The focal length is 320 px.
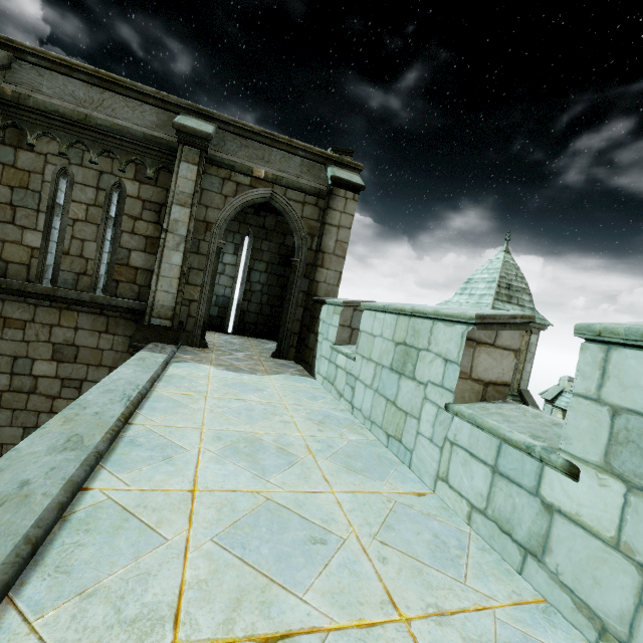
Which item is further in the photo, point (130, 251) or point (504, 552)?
point (130, 251)

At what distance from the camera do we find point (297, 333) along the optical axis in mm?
8148

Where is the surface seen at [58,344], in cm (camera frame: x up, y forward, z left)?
(-48, 680, 556)

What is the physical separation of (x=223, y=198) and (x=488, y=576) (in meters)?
7.64

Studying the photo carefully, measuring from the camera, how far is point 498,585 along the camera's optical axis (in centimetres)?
195

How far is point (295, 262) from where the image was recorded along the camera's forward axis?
26.2 feet

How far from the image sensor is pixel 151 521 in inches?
75.4

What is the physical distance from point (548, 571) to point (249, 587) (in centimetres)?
175

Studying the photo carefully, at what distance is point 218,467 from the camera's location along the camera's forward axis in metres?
2.63

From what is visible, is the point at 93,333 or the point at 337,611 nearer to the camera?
the point at 337,611

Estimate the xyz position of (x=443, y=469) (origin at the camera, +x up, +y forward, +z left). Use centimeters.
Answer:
(-131, 285, -108)

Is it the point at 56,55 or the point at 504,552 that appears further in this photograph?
the point at 56,55

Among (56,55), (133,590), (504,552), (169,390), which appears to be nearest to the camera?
(133,590)

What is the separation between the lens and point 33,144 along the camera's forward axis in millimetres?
6363

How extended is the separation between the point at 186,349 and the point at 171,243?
231 centimetres

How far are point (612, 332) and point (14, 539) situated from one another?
3251 millimetres

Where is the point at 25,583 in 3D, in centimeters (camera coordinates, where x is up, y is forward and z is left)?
(-116, 142, 131)

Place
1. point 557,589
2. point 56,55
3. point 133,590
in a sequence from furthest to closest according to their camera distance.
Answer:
point 56,55
point 557,589
point 133,590

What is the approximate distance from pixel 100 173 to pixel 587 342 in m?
8.56

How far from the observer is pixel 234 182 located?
7363 mm

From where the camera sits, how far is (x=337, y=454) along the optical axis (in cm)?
331

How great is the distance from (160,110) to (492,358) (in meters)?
8.07

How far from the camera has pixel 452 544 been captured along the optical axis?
7.39ft
